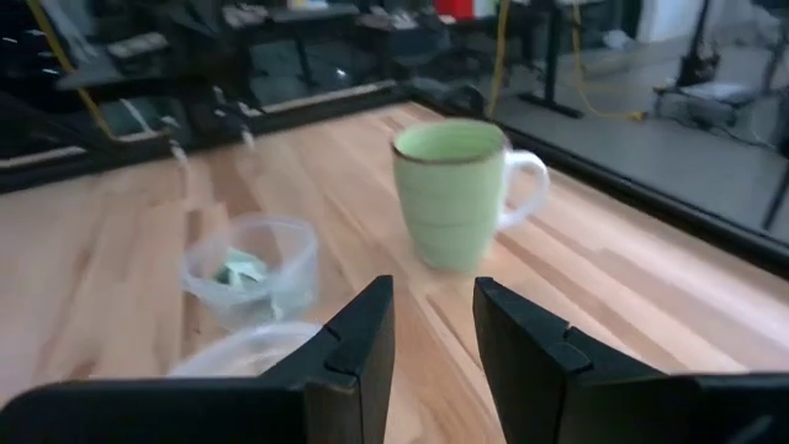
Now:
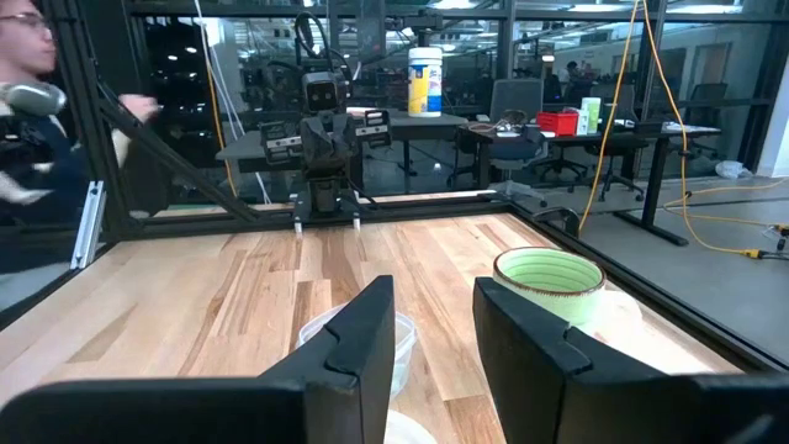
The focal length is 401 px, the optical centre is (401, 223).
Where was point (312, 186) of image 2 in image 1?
[184, 102]
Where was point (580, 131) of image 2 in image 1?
[478, 12]
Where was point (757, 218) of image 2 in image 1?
[639, 83]
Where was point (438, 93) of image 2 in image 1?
out of view
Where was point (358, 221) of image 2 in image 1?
[248, 134]
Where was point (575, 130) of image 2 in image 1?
[473, 11]
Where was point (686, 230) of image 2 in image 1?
[582, 102]
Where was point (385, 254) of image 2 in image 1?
[283, 165]
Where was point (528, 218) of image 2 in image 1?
[432, 103]
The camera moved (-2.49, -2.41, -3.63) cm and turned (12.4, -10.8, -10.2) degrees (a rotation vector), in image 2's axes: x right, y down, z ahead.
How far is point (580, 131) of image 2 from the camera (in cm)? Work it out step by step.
Same point in image 1: (478, 12)
Lens distortion: small
Corrected for the turn = (478, 12) rotated by (-12.4, 10.8, 10.2) degrees = (579, 126)
Parallax in y = 126 - 131 = -5 px, too small to triangulate
Depth by eye ≈ 271.7 cm
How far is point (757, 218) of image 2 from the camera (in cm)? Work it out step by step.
Same point in image 1: (639, 83)
Lens distortion: small
Corrected for the turn = (639, 83) rotated by (-12.4, 10.8, 10.2) degrees = (758, 216)
Parallax in y = 216 - 218 = -2 px, too small to triangulate
Depth by eye ≈ 345.0 cm
